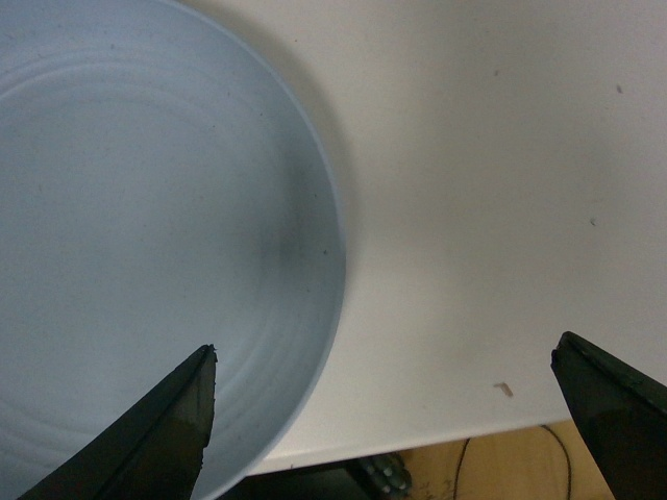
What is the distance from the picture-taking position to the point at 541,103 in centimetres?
19.8

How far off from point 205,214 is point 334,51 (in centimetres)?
9.9

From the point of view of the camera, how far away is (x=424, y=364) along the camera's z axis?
19.3 centimetres

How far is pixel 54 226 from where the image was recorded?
19.2 centimetres

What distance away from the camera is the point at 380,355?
0.194 m

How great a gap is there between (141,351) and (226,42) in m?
0.141

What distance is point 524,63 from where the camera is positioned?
0.655 feet

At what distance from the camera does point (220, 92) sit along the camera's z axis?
0.192 meters

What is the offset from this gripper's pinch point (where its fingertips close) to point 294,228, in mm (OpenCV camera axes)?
(-26, -34, 86)

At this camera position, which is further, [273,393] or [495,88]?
[495,88]

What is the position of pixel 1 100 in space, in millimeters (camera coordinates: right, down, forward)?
(-158, -73, 195)

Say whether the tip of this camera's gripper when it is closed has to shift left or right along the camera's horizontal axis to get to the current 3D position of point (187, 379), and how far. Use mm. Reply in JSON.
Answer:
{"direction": "left", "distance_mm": 39}

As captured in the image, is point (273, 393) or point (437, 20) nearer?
point (273, 393)

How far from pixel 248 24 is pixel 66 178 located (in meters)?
0.114

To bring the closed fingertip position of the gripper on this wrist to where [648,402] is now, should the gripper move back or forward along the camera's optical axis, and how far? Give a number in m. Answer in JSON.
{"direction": "back", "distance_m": 0.028}

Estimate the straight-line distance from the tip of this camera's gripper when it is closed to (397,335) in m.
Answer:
0.097

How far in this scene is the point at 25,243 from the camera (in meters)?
0.192

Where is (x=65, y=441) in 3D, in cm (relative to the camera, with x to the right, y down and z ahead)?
(-12.3, 8.5, 18.8)

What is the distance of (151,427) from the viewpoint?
7.5 centimetres

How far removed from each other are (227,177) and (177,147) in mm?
28

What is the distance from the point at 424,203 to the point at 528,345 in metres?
0.082

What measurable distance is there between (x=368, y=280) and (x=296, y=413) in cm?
6.7

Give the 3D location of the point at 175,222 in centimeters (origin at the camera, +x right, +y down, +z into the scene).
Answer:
(-7.3, -1.5, 19.2)

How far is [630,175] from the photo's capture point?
7.71 inches
